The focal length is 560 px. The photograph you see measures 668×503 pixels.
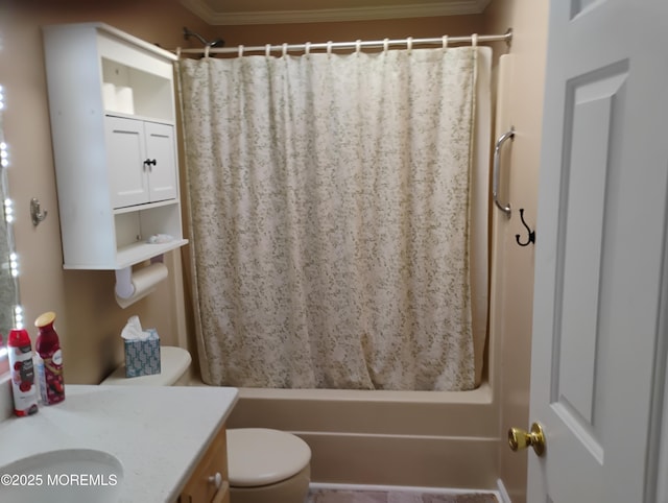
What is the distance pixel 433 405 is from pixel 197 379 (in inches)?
46.3

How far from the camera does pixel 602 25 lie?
0.81m

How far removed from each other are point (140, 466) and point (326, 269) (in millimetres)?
1520

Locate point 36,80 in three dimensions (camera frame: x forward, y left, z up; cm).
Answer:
(159, 85, 49)

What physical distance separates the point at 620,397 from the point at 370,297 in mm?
1865

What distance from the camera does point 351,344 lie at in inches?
104

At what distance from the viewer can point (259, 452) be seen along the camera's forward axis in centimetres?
210

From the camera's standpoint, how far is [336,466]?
2609mm

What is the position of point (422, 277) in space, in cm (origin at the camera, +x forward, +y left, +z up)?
(257, -41, -12)

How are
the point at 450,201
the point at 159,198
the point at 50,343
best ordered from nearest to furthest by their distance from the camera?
the point at 50,343 → the point at 159,198 → the point at 450,201

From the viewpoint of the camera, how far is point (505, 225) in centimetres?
237

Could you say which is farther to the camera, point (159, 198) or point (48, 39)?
point (159, 198)

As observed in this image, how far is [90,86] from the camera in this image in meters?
1.62

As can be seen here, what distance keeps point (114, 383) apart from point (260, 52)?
1858mm

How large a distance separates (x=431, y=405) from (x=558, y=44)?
6.18 feet

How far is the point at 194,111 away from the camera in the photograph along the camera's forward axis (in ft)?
8.29

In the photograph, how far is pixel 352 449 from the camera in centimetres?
259

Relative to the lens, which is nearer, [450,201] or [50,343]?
[50,343]

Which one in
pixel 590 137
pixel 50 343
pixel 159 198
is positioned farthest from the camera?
pixel 159 198

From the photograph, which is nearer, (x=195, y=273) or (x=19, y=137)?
(x=19, y=137)

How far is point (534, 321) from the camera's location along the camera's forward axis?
113 cm

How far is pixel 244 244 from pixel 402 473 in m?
1.29

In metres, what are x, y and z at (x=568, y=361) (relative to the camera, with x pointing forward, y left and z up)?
(0.96, -0.40, -0.19)
